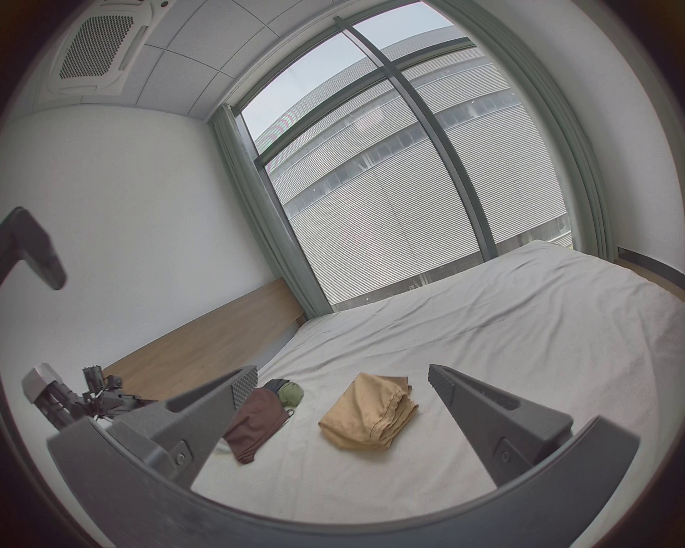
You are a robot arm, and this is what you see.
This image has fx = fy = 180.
- distance from camera to the surface at (438, 292)? Answer in cm. Use a full sentence.
- Measured from the camera, the surface at (438, 292) is 103.0 centimeters away.
- How far does the surface at (277, 299) lie from the point of view of this shot? Answer in cm. Use a full sentence.
- Looking through the camera, the surface at (277, 299) is about 152.5 centimeters away.
- Relative to the camera, is the surface at (339, 335) farther off than the surface at (229, 268)? (yes/no)
- no
- Which of the surface at (212, 275) and the surface at (387, 267) is at the greater distance from the camera? Use a full sentence.
- Depth comparison of the surface at (212, 275) and the surface at (387, 267): the farther is the surface at (387, 267).
- Camera-to-surface at (486, 174) range? Answer in cm. Use a full sentence.
- The distance between the lens and the surface at (486, 174) is 94.4 centimeters.
- Between the surface at (387, 267) and the surface at (438, 292), what's the distance? Answer in cm. Use a full sentence.
- The surface at (387, 267) and the surface at (438, 292) are 49.8 centimeters apart.
